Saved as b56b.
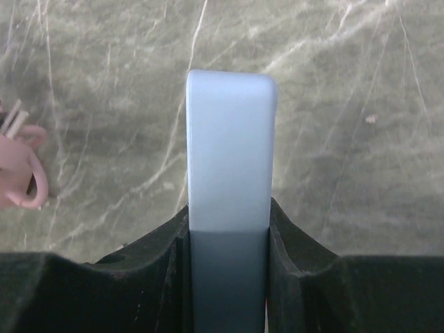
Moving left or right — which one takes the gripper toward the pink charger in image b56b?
left
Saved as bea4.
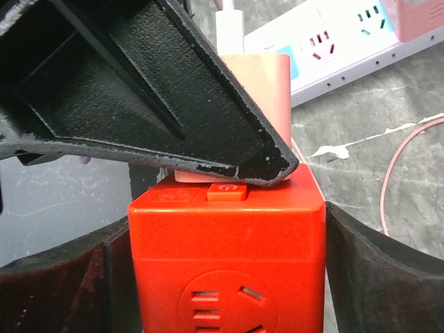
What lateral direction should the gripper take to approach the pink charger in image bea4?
right
